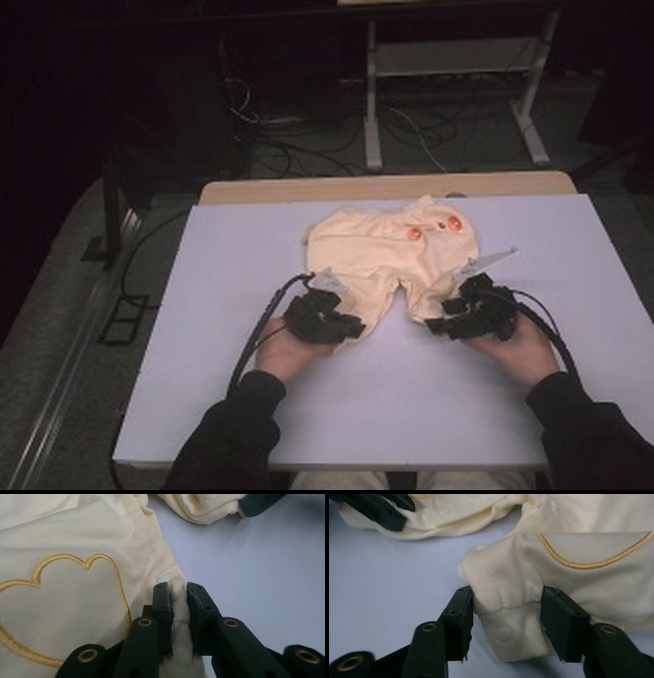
How far would I have to move to get from the ribbed cuff located at (513, 635) to pixel (489, 541) in a straight line?
about 95 mm

How far would I have to move to get from pixel (498, 590) to pixel (506, 579) in a straight line?
about 8 mm

How far would I have to move to get from pixel (572, 558) to pixel (626, 601) in a straight line?
about 33 mm

How far would I have to move to get from pixel (391, 622) to pixel (479, 663) in a straight line?
about 82 mm

Looking at this photo, what's the depth of the ribbed cuff located at (513, 635)?
about 91 mm

